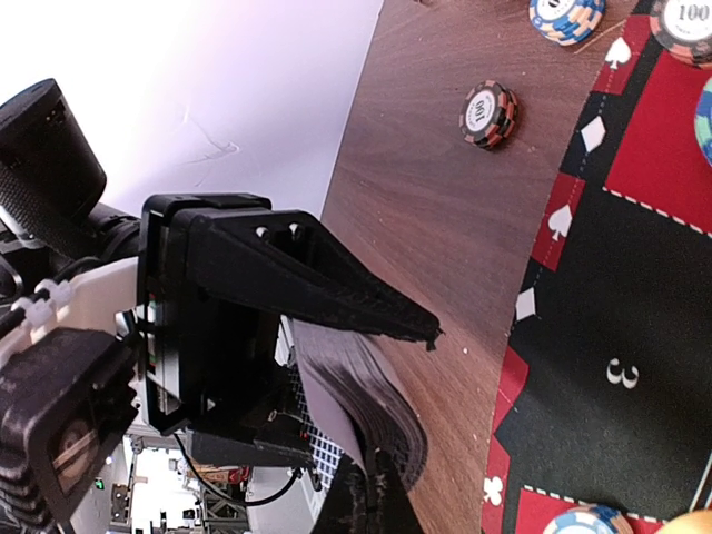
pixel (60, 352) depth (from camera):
72 millimetres
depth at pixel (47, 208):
119 millimetres
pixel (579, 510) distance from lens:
105 millimetres
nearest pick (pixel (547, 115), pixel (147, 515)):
Pixel (547, 115)
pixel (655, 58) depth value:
105 millimetres
